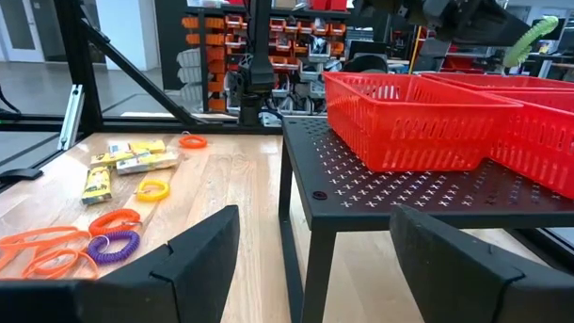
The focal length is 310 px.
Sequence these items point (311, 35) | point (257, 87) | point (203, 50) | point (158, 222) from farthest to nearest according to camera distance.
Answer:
1. point (203, 50)
2. point (311, 35)
3. point (257, 87)
4. point (158, 222)

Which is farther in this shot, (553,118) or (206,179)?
(206,179)

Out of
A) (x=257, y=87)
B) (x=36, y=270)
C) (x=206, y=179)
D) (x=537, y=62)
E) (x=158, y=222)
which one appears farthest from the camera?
(x=537, y=62)

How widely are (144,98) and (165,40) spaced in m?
0.774

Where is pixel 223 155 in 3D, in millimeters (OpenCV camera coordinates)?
(-127, -11, 608)

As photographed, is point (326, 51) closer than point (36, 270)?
No

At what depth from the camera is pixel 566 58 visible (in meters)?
4.072

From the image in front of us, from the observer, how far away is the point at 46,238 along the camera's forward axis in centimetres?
34.5

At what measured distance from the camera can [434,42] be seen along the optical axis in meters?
3.315

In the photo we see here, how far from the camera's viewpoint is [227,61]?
260.3cm

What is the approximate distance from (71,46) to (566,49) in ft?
18.027

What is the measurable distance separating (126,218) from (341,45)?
2200 mm

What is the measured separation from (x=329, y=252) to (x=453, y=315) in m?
0.119

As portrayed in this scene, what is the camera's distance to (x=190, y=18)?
8.262 ft

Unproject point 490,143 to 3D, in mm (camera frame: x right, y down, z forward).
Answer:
(153, -13, 228)

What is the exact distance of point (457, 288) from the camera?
0.233 feet

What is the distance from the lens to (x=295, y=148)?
277 millimetres

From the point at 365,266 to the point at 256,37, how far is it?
50.5 cm

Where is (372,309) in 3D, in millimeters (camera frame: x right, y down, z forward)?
(79, 137, 281)

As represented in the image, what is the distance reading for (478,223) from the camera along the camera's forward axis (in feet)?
0.613

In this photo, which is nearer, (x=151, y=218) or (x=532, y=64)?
(x=151, y=218)

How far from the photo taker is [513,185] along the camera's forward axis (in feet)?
0.731

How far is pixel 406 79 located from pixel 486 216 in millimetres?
202
